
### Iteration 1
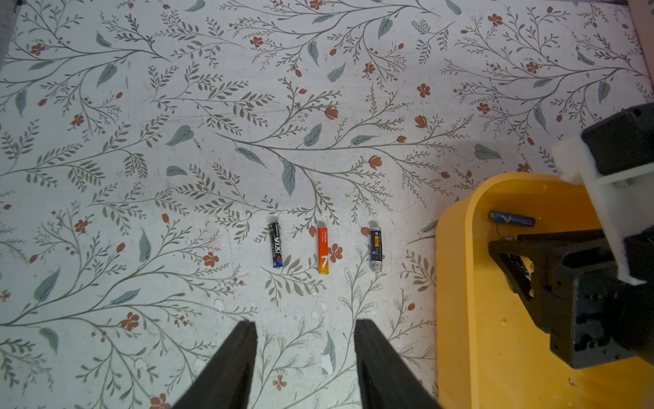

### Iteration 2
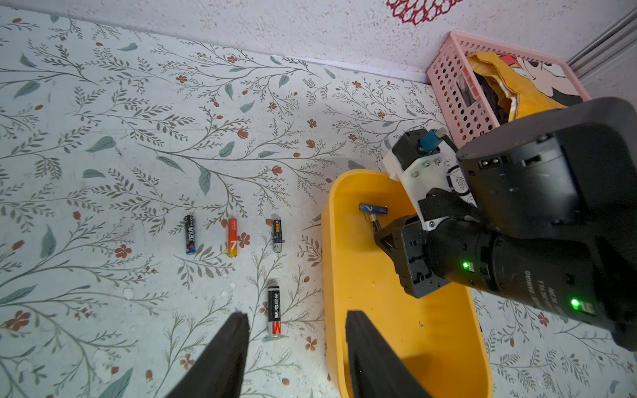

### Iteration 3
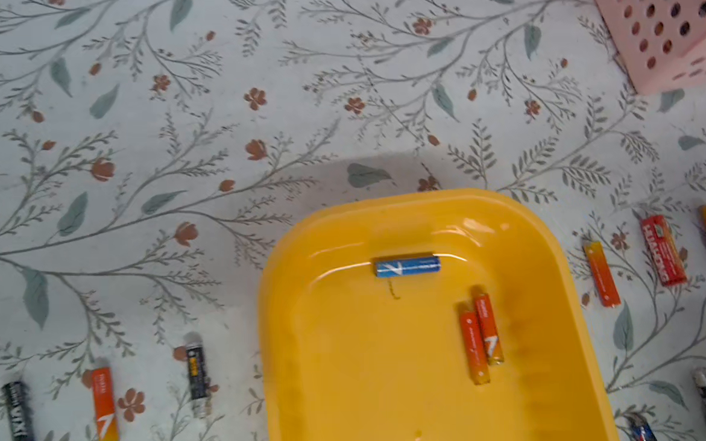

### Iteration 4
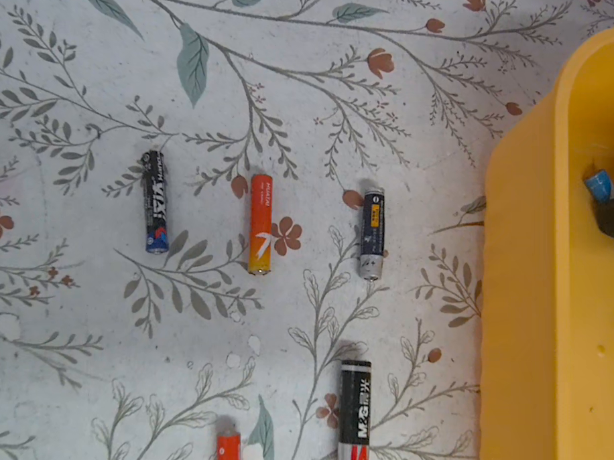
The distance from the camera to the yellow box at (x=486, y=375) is 210 mm.
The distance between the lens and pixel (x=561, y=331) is 158 mm.
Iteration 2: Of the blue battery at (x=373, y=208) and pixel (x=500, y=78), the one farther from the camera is pixel (x=500, y=78).
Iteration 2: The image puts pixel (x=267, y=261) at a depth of 273 mm.
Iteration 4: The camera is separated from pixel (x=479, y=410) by 216 mm.
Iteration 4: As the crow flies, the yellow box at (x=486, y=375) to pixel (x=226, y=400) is 122 mm.
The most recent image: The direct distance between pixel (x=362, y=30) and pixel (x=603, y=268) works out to 175 mm.
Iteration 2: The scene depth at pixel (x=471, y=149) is 147 mm.
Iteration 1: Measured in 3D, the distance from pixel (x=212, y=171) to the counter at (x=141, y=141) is 86 mm.
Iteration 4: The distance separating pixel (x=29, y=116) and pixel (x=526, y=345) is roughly 232 mm.
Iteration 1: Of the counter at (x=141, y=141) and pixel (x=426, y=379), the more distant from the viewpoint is the counter at (x=141, y=141).
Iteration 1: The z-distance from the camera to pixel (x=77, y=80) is 266 mm.
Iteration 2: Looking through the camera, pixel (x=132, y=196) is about 264 mm away.
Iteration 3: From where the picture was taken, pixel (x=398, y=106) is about 314 mm away.
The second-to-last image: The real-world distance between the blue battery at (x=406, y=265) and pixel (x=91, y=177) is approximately 221 mm.
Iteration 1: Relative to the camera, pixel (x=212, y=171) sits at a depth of 250 mm.
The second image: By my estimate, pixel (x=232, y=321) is 76 mm from the camera.
